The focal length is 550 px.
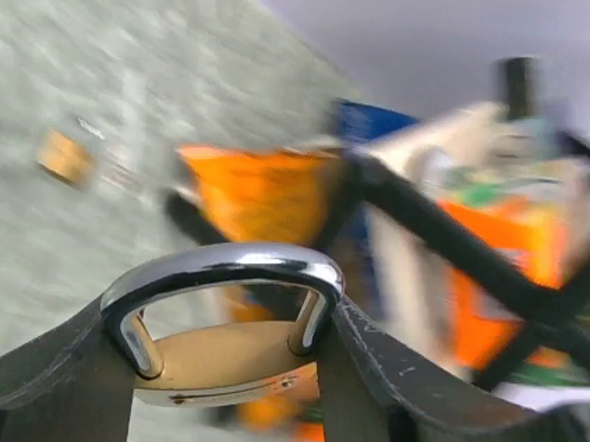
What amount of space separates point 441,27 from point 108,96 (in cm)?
44.2

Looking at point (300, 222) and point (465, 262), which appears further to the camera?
point (300, 222)

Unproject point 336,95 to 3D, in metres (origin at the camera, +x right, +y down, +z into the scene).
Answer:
(0.061, -0.185, 0.818)

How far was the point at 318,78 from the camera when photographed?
2.558ft

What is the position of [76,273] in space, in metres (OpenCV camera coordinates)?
(-0.179, 0.043, 0.434)

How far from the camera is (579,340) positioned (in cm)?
34.2

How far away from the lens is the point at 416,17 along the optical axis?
2.277 feet

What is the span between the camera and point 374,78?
0.823 meters

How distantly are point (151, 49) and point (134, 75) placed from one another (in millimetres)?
38

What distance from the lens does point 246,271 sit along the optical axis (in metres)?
0.101

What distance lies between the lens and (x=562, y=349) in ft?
1.143

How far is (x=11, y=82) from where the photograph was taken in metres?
0.402

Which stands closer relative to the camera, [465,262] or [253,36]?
[465,262]

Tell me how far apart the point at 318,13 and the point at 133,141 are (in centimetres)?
32.6

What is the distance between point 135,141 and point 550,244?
14.00 inches

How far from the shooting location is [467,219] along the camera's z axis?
0.400m

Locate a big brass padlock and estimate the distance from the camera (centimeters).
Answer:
[222, 367], 14.4 centimeters

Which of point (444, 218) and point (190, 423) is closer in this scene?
point (444, 218)
